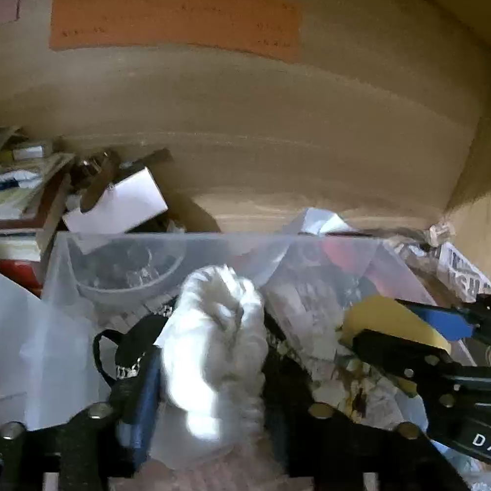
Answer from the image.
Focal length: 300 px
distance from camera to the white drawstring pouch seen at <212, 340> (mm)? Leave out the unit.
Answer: 106
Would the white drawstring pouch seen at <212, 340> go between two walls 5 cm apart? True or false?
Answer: True
